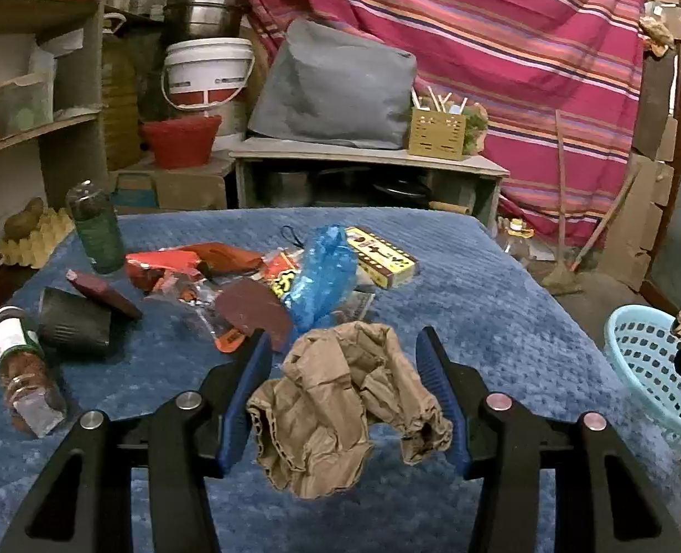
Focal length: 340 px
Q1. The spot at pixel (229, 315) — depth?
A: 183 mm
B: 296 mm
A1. B: 296 mm

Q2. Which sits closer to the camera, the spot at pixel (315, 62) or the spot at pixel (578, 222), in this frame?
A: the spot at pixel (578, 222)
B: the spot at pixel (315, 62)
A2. B: the spot at pixel (315, 62)

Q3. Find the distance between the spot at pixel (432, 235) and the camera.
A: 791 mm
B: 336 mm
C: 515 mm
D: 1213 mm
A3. C: 515 mm

